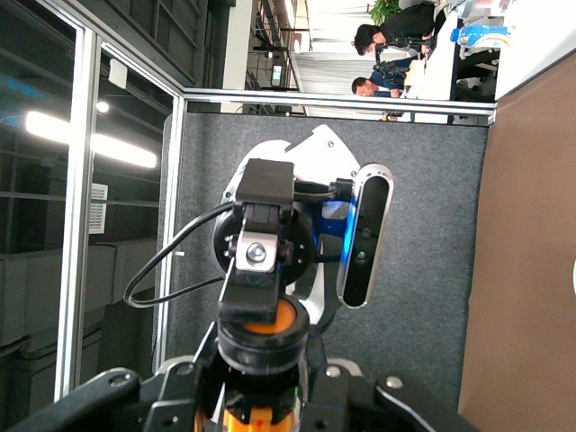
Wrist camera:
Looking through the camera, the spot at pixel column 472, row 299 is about 1.265 meters away.
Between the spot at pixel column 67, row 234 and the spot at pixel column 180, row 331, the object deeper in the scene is the spot at pixel column 180, row 331.
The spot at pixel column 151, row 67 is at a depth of 1.135 meters.
